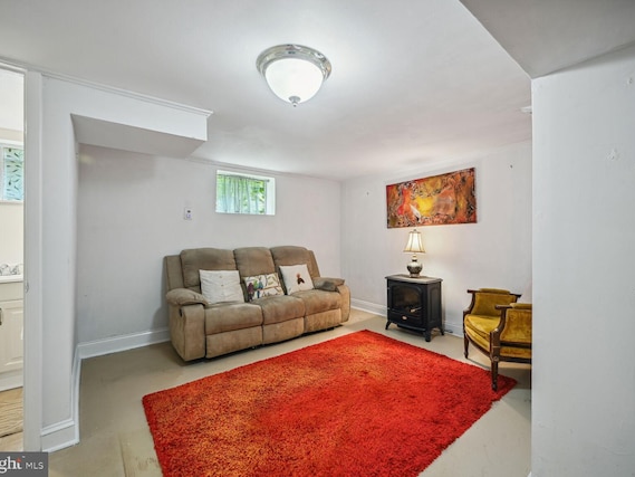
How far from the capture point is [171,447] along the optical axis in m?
1.77

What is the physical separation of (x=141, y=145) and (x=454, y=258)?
3.71m

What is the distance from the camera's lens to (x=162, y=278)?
3666 millimetres

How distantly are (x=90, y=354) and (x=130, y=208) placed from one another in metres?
1.61

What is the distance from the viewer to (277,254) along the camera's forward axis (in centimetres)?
444

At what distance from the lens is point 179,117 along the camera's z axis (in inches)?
94.9

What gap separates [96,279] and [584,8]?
4.14 meters

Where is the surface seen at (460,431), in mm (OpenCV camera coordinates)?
(916, 1234, 1846)

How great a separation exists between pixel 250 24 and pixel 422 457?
2461mm

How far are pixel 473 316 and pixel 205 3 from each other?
319 centimetres

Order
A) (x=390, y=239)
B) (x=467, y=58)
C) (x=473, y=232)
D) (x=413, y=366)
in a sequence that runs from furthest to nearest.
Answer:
1. (x=390, y=239)
2. (x=473, y=232)
3. (x=413, y=366)
4. (x=467, y=58)

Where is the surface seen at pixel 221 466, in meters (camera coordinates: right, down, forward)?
(-0.52, 1.23, 1.62)

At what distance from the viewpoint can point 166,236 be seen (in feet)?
12.2

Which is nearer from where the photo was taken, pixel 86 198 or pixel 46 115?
pixel 46 115

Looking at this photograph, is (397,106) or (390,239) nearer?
(397,106)

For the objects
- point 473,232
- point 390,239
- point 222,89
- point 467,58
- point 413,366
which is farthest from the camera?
point 390,239

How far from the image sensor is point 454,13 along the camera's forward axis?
1.34 meters

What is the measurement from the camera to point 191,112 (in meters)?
2.46

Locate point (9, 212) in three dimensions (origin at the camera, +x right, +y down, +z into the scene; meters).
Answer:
(-2.94, -0.25, 2.93)

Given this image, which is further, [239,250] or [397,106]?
[239,250]

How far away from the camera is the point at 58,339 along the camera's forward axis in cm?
188

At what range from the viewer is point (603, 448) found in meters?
1.00

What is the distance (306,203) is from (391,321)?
92.7 inches
